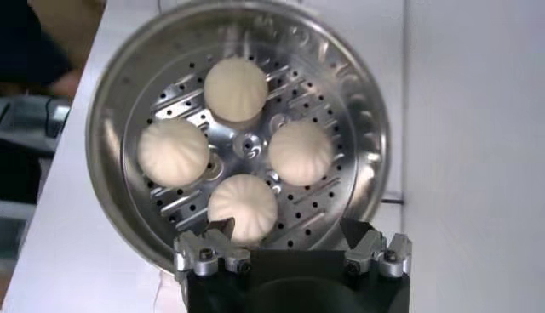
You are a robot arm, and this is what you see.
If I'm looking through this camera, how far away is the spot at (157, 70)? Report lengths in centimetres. 34.0 centimetres
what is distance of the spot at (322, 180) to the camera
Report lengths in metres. 0.352 metres
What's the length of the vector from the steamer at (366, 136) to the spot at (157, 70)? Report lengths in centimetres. 26.1 centimetres
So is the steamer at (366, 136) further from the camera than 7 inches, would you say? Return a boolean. True
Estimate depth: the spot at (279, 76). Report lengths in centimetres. 37.1 centimetres
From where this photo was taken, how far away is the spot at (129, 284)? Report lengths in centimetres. 41.9 centimetres
